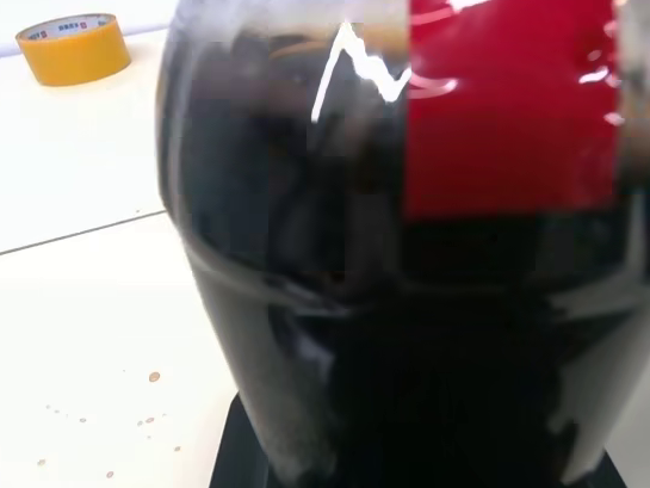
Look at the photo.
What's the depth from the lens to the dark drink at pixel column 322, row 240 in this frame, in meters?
0.096 m
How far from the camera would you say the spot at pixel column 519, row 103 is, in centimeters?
12.7 cm
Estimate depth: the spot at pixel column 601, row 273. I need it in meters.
0.108 m
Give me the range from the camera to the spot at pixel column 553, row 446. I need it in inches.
3.3 in
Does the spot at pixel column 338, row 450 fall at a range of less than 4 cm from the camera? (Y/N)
N
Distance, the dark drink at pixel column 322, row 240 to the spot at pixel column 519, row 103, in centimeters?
7.2 cm
